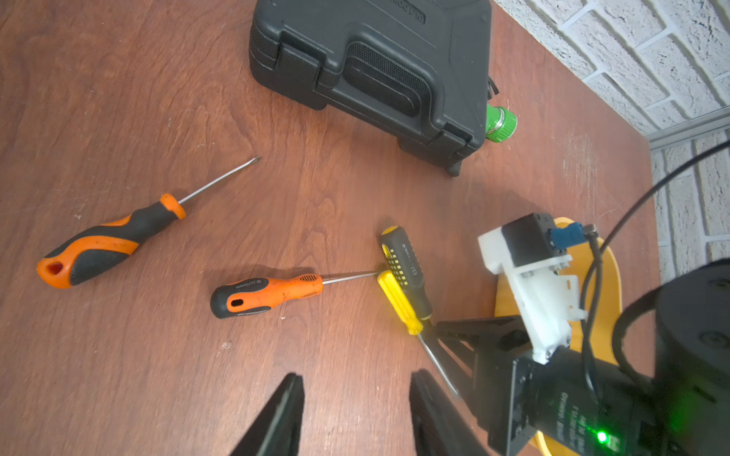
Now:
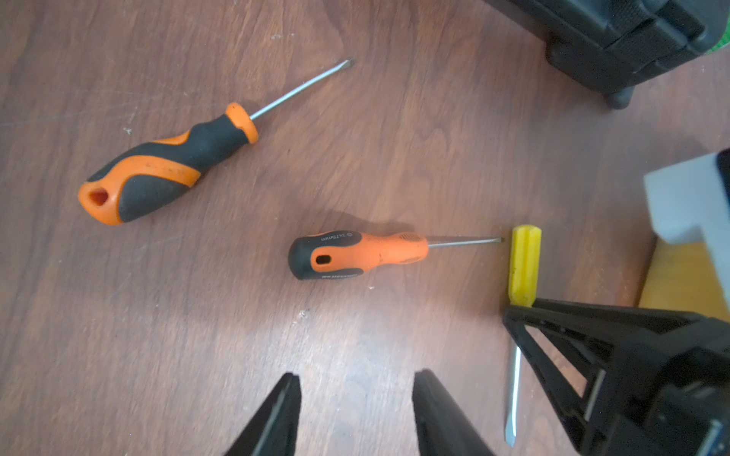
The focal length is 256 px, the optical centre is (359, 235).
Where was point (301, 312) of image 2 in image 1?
[224, 344]
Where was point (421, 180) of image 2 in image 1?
[317, 234]
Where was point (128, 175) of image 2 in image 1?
[80, 250]
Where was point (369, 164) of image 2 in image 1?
[276, 226]
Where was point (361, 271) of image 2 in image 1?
[268, 308]
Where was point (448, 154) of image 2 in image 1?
[336, 214]
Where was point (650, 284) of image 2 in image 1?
[498, 293]
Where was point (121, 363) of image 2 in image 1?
[58, 406]
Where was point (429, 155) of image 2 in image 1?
[322, 216]
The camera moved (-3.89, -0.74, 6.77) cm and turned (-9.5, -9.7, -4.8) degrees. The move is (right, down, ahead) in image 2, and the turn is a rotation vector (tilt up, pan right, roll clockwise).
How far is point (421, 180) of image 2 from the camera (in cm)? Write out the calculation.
In image 1: (317, 234)
Lens distortion: small
With the camera's turn undone = (317, 234) rotated by (9.5, 9.7, 4.8) degrees = (362, 190)
Parallax in x = 362 − 421 = -59 px
Pixels from centre = 362 − 359 = 3 px
Depth = (focal length × move right − pixels from centre × move ahead) ÷ parallax = (256 × (-3.89) − 3 × 6.77) ÷ (-59) = (-995.84 − 20.31) ÷ (-59) = -1016.15 ÷ (-59) = 17.2 cm
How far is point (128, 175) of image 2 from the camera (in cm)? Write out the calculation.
In image 1: (80, 250)
Lens distortion: small
With the camera's turn undone = (80, 250) rotated by (9.5, 9.7, 4.8) degrees = (160, 190)
Parallax in x = 160 − 128 = 32 px
Pixels from centre = 160 − 359 = -199 px
Depth = (focal length × move right − pixels from centre × move ahead) ÷ parallax = (256 × (-3.89) − (-199) × 6.77) ÷ 32 = (-995.84 − (-1347.23)) ÷ 32 = 351.39 ÷ 32 = 11.0 cm
